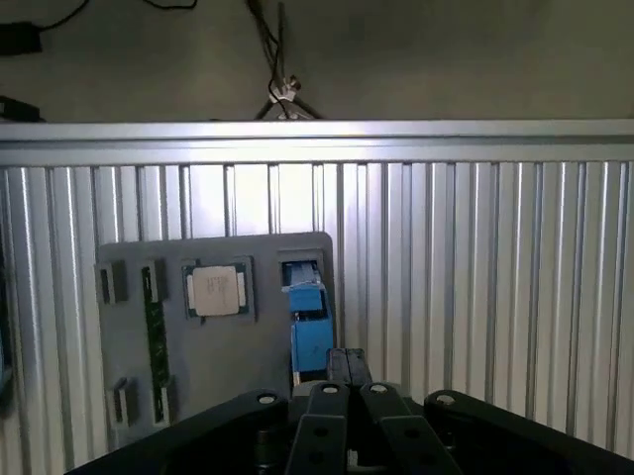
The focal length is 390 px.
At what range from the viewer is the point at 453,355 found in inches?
14.14

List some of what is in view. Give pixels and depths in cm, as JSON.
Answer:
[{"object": "square silver chip", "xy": [216, 290], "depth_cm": 32.8}, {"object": "slatted aluminium table", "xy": [475, 297], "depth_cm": 35.5}, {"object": "grey fixture plate", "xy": [228, 376], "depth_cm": 35.0}, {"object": "disk", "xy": [309, 322], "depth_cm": 19.2}]

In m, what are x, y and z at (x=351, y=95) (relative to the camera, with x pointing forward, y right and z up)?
(1.113, 0.099, 0.420)

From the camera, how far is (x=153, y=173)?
339 mm

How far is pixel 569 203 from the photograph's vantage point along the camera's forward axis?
0.35 m

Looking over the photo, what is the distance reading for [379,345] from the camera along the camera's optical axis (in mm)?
357

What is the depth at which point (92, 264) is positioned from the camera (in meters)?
0.34

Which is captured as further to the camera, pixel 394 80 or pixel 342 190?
pixel 394 80

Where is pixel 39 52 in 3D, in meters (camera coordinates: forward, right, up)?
(1.100, -0.792, 0.540)

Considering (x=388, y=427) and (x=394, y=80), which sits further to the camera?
(x=394, y=80)

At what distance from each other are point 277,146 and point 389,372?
22.8 centimetres

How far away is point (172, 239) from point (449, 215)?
0.25 meters

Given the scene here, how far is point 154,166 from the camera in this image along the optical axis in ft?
1.11

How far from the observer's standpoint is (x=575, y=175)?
1.149 ft

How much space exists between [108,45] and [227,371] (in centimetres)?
114.0

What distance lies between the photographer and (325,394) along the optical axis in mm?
106

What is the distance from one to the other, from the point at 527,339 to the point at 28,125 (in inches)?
18.96
